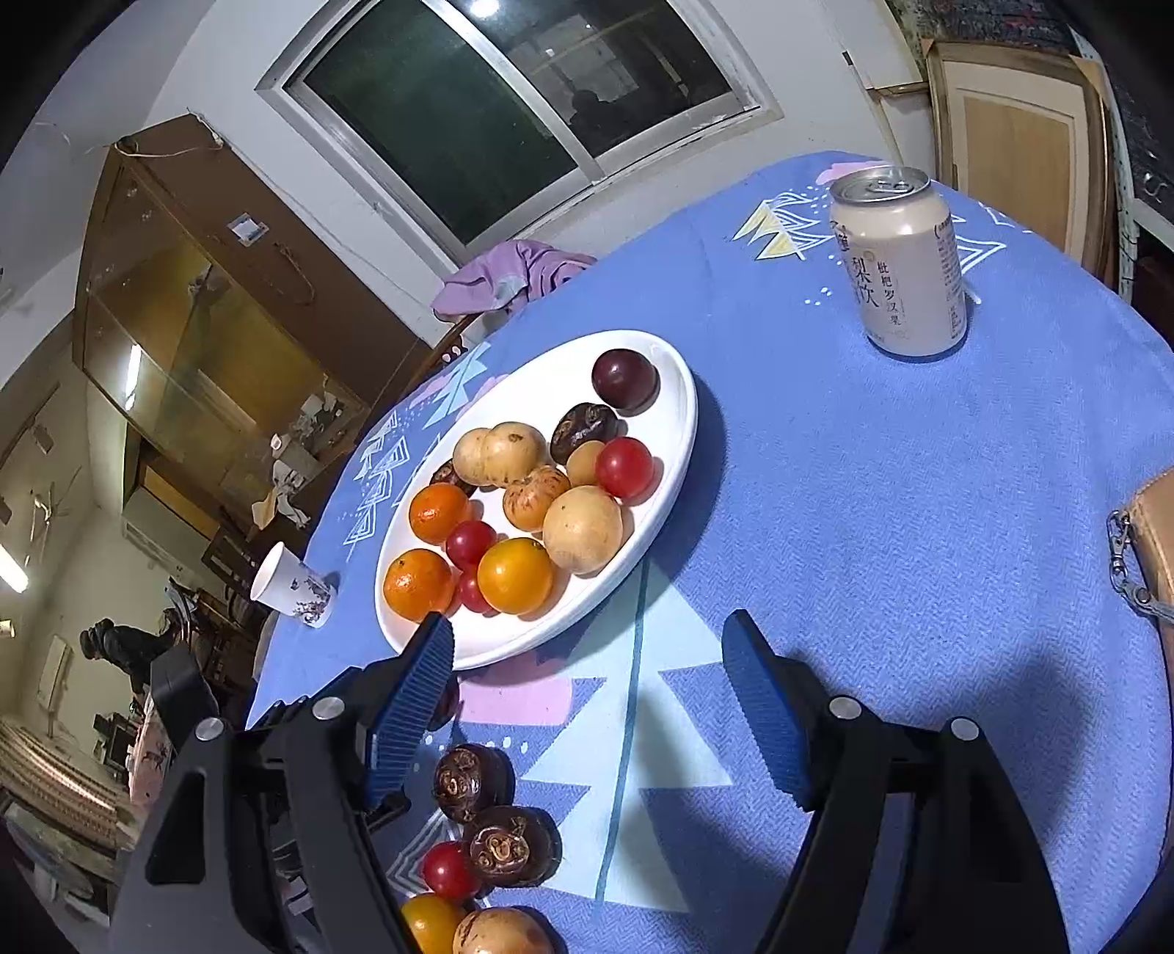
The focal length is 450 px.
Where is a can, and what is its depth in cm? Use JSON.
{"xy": [890, 220], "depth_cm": 13.3}
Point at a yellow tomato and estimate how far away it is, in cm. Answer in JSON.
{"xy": [515, 574], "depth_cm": 21.4}
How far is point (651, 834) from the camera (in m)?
0.137
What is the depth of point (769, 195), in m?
0.369
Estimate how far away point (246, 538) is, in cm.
155.7
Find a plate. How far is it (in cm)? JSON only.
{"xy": [544, 389], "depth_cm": 35.2}
